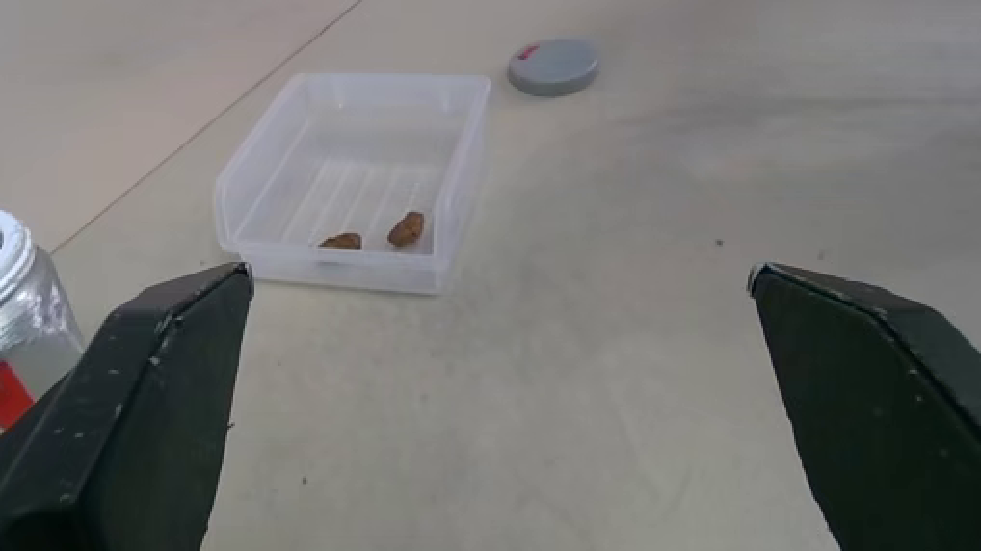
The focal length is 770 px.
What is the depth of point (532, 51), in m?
0.438
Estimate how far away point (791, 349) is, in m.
0.093
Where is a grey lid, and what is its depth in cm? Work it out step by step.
Pixel: (550, 68)
Opposite edges: (509, 67), (598, 67)
Size in the image = 598 - 509 = 89 px
Actual size: about 4.8 cm
Depth = focal length * actual size / size in the image = 770 * 4.8 / 89 = 41.5 cm
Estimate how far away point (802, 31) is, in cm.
43.2
